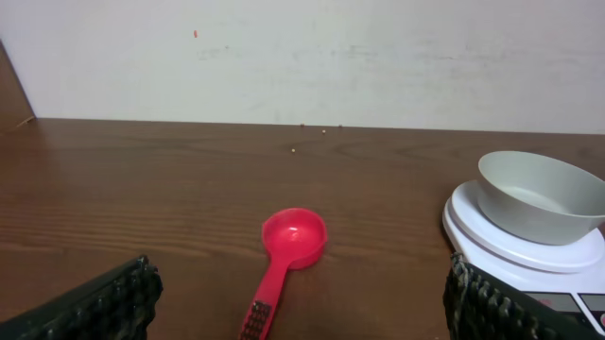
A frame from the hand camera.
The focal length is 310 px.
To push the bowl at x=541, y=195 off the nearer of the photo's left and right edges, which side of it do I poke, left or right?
left
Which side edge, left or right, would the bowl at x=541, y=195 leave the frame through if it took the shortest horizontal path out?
right
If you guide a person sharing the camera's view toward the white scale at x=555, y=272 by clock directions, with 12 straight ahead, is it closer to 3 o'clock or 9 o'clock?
3 o'clock
